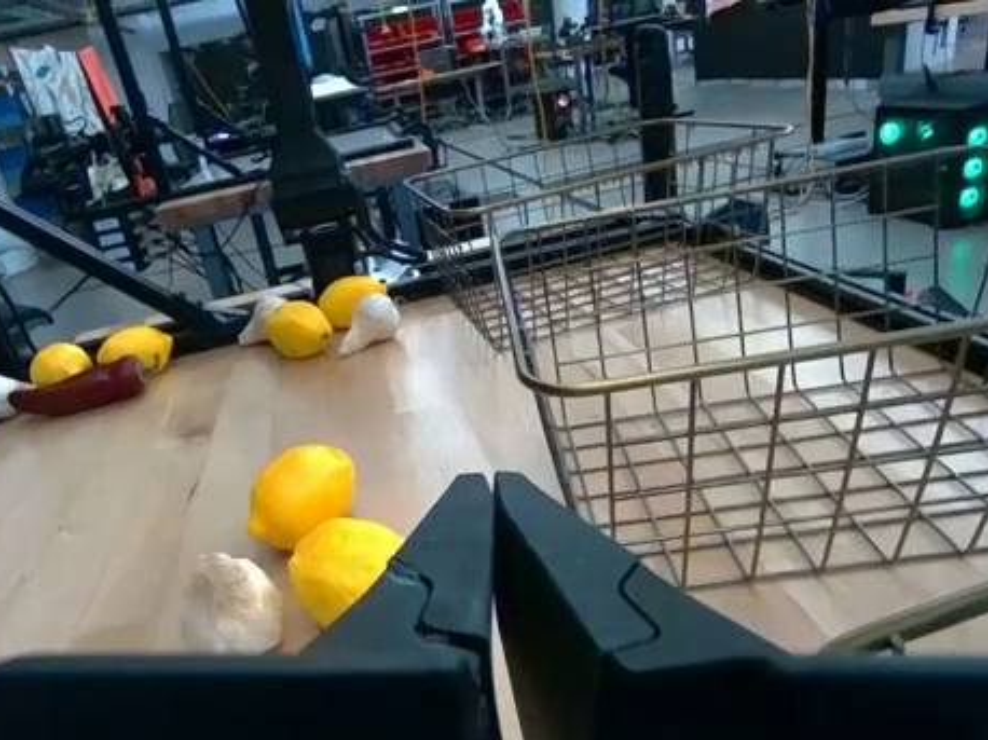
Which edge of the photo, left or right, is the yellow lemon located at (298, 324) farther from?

Right.

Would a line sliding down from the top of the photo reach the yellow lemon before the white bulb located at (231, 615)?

Yes.

